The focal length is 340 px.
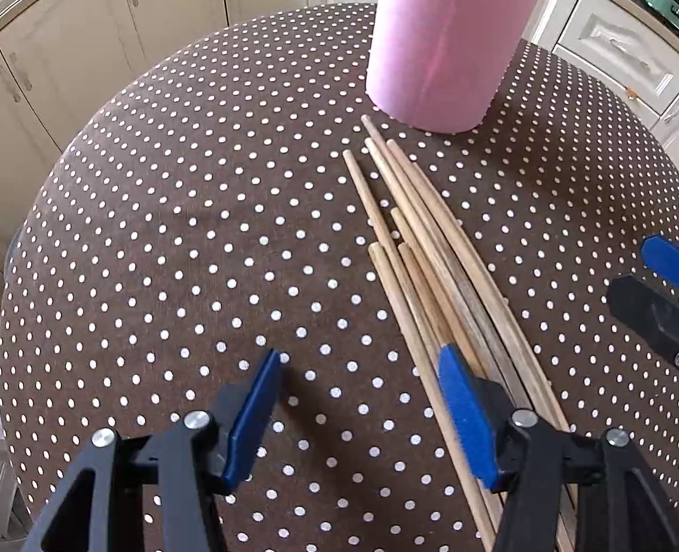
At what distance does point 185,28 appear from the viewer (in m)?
0.915

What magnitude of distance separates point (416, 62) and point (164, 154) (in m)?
0.144

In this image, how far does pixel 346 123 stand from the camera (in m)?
0.176

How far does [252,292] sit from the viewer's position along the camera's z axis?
0.136m

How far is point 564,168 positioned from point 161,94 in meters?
0.278

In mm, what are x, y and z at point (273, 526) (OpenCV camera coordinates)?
(-26, 94, 100)

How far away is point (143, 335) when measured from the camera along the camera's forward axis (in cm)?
12.6

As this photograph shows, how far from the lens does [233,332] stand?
0.424 ft

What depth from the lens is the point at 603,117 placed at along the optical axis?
0.208 meters

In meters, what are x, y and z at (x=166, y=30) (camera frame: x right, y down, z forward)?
(-0.632, -0.862, 0.845)

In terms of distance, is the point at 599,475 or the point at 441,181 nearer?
the point at 599,475

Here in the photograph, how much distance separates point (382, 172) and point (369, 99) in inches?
2.43

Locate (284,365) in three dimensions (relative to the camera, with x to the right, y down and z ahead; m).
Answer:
(-0.021, 0.034, 0.126)

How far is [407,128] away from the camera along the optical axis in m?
0.177

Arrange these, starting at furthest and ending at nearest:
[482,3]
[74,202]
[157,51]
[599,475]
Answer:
[157,51] → [74,202] → [482,3] → [599,475]

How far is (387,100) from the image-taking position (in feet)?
0.563

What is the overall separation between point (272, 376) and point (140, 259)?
0.292ft

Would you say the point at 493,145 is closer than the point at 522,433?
No

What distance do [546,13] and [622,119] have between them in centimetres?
71.2

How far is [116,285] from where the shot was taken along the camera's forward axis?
134 mm

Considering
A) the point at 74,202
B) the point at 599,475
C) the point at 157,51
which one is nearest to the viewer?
the point at 599,475

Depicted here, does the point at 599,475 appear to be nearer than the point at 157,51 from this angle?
Yes

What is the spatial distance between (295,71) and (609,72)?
38.90 inches
